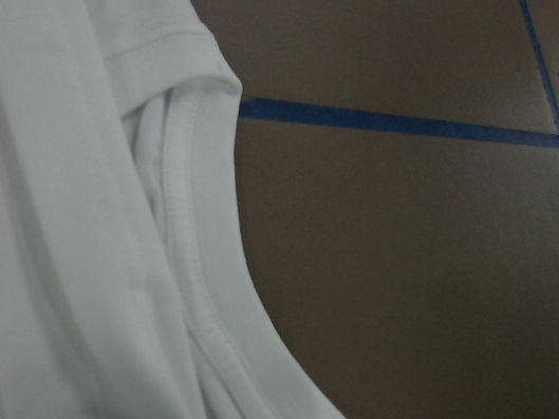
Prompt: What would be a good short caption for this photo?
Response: White garment on a brown surface

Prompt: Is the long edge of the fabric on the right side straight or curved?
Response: Curved

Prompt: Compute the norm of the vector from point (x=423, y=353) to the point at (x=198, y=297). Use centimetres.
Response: 11.1

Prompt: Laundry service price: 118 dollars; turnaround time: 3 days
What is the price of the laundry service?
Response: 118 dollars

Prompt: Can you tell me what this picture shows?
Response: A white piece of clothing with stitched edges lies on a brown surface marked with blue lines.

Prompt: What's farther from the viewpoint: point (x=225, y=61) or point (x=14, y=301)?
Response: point (x=225, y=61)

